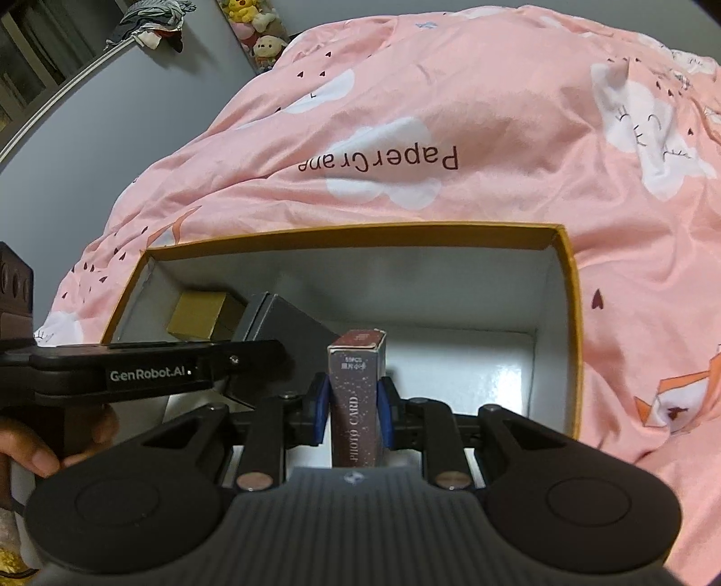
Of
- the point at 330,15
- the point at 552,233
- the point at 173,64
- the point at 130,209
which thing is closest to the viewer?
the point at 552,233

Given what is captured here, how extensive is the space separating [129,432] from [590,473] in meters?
0.297

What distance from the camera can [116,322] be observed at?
0.703 feet

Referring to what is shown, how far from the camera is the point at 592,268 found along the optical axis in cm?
20.3

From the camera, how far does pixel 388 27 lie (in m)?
0.541

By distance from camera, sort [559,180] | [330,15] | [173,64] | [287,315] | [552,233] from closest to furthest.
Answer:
1. [552,233]
2. [287,315]
3. [559,180]
4. [173,64]
5. [330,15]

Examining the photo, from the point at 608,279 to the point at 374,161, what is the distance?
0.237 meters

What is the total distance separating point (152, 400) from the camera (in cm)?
24.4

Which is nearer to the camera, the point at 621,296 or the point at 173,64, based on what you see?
the point at 621,296

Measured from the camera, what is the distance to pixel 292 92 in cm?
47.1

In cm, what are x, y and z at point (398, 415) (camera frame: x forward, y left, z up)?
(9.4, -1.3, -3.3)

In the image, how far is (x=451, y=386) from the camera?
0.721 ft

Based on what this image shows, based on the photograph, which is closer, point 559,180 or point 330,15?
point 559,180

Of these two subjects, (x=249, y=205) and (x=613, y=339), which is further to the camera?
(x=249, y=205)

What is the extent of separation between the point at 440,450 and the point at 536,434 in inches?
1.02

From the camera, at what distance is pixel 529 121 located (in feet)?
0.771

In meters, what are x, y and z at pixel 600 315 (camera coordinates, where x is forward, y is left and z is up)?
(0.186, -0.168, -0.009)

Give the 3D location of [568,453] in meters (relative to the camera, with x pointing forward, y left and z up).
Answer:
(0.058, -0.047, -0.033)

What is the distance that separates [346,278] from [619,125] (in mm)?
342

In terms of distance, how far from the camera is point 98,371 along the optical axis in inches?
4.02

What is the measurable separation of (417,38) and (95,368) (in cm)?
50.3

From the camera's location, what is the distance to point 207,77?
1.322 metres

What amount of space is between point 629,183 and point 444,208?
0.607 ft
